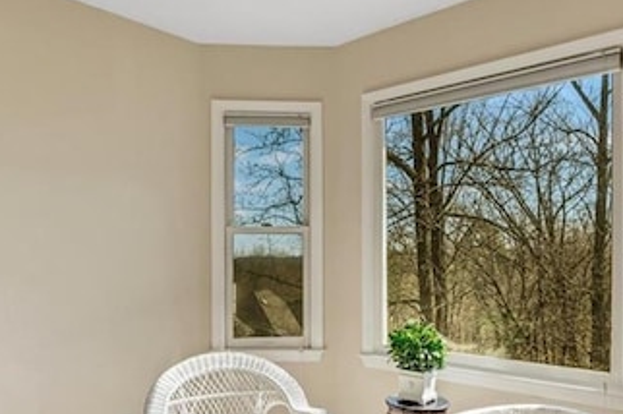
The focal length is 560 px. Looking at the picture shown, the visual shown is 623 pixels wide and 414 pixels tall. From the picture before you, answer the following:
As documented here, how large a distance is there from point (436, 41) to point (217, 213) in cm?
149

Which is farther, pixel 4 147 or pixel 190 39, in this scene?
pixel 190 39

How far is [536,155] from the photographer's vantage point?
2.58m

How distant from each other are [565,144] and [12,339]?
2.60 meters

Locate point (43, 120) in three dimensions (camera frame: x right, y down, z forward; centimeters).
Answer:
(-122, -38, 262)

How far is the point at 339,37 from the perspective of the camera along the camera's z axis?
3.17 metres

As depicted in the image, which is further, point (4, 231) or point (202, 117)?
point (202, 117)

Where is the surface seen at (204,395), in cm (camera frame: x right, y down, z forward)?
(-50, 88, 254)

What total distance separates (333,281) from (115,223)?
1215mm

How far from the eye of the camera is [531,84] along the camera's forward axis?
2488mm

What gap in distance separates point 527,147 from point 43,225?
7.43 ft

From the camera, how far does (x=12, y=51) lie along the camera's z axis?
8.35 ft

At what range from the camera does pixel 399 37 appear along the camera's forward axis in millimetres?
3017

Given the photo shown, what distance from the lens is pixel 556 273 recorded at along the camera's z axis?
247 cm

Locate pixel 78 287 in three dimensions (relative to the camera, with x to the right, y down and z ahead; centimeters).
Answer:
(-111, 39, 267)

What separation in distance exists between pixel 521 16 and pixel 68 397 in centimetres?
273

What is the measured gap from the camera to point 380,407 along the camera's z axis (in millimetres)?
2967

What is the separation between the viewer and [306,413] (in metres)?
2.27

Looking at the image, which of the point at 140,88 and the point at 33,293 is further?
the point at 140,88

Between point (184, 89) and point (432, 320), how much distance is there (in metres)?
1.85

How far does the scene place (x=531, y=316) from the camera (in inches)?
99.3
